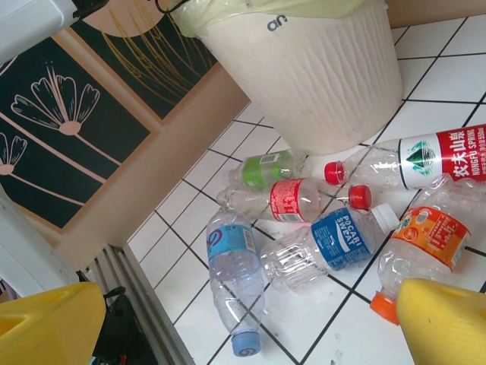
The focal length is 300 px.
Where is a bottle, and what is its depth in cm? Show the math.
Position in the image: (345, 237)
Endpoints: (265, 271), (395, 215)
Size in pixels = √((395 − 265)² + (271 − 215)²) = 142 px
True size ≈ 15.7 cm
Distance from the camera = focal length × true size / size in pixels = 300 × 15.7 / 142 = 33.2 cm
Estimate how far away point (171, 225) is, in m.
0.640
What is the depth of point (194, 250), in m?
0.544
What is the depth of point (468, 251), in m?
0.297
